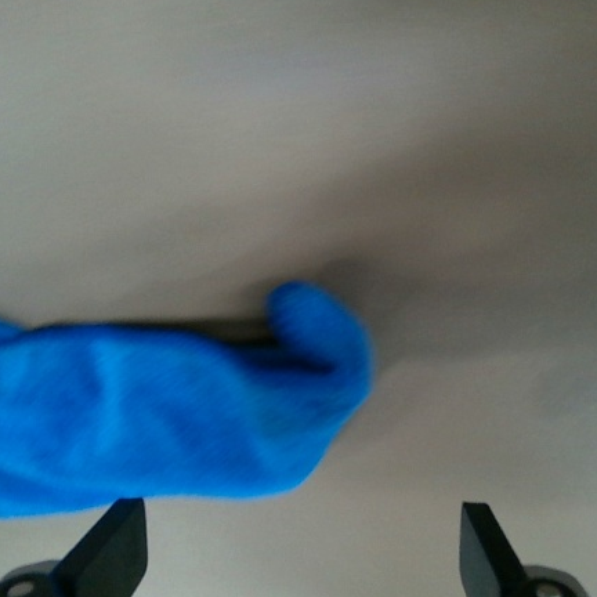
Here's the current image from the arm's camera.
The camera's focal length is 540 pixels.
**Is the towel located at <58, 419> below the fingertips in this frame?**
No.

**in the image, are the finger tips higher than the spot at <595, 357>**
No.

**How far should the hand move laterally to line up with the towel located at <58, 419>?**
About 0.108m left, I think.

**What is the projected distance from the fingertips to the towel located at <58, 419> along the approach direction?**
Approximately 0.061m.

